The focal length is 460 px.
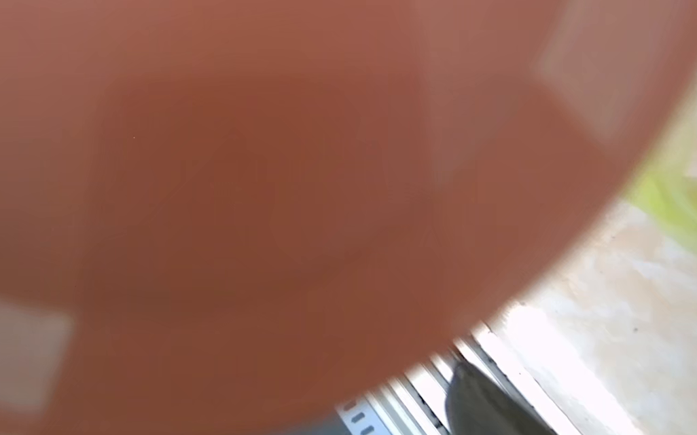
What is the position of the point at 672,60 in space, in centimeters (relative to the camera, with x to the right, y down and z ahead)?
(4.0, -2.0, 7.0)

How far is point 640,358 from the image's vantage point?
38.0cm

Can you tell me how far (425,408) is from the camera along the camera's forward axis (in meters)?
0.47

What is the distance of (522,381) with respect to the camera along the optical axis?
0.42 meters

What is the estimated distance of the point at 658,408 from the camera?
38.3 cm

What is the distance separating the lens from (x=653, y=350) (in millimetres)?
376

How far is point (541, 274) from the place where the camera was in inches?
3.17

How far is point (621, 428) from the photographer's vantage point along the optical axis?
39.6cm

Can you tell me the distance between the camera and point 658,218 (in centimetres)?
35.5

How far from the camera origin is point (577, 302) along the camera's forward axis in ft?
1.27
